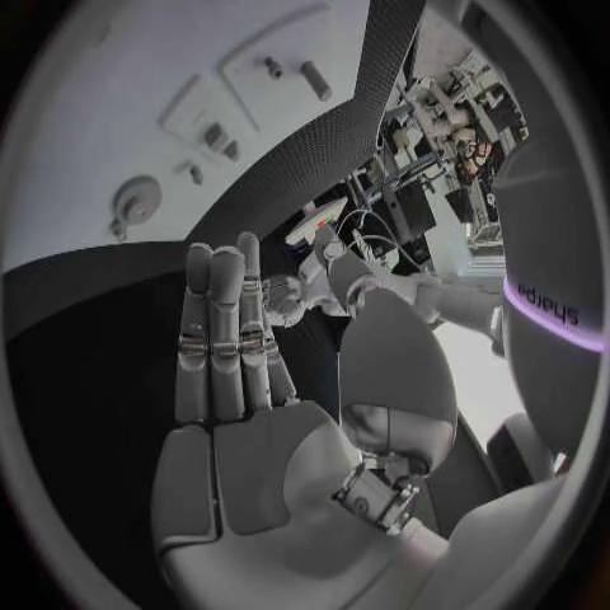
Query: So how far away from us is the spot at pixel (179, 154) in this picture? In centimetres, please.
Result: That's 13.4 centimetres.
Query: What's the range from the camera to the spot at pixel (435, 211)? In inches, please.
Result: The depth is 89.1 inches.
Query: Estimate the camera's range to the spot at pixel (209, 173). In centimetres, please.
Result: Approximately 19.5 centimetres.
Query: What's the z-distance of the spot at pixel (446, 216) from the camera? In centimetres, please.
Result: Roughly 218.6 centimetres from the viewpoint.
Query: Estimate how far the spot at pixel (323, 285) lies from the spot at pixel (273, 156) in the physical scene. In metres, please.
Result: They're about 0.215 metres apart.
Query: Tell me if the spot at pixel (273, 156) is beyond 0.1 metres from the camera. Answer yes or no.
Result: Yes.
